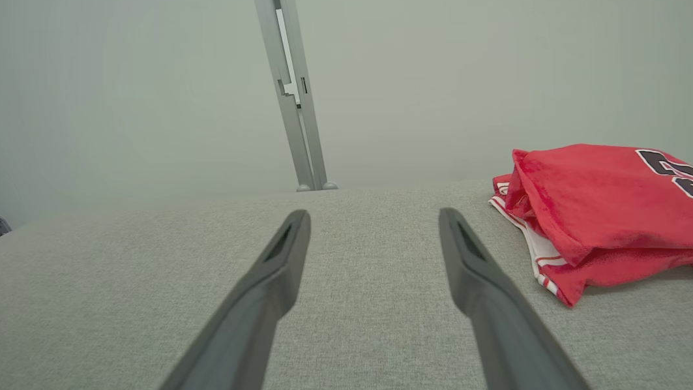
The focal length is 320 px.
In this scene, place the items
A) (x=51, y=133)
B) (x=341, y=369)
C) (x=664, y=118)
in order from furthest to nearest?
(x=51, y=133) > (x=664, y=118) > (x=341, y=369)

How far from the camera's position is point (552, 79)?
0.67m

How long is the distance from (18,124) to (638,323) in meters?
1.29

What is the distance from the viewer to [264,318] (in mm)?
74

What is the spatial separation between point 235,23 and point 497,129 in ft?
2.05

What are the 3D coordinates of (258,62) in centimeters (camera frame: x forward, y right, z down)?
(72.1, -19.4, -29.4)

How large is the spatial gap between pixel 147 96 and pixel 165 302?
2.157ft

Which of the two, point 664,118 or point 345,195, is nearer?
point 345,195

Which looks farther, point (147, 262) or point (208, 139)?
point (208, 139)

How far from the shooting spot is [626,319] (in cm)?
22.5

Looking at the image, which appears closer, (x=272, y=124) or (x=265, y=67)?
(x=265, y=67)

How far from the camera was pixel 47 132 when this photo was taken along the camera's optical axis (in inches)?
33.70

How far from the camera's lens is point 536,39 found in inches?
25.03

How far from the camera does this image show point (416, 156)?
780mm

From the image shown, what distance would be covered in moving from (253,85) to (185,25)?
18.5cm

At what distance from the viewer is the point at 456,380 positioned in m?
0.21

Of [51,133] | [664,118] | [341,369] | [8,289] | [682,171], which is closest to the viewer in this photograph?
[341,369]

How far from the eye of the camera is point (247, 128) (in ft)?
2.61

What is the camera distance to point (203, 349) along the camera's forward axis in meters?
0.06

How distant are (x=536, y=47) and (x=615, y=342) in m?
0.63

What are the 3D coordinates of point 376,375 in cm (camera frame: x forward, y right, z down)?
(21.9, 2.1, 12.4)

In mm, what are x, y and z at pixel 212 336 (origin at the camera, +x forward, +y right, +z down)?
(66, -27, 29)

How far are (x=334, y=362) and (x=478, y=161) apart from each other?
0.66 meters
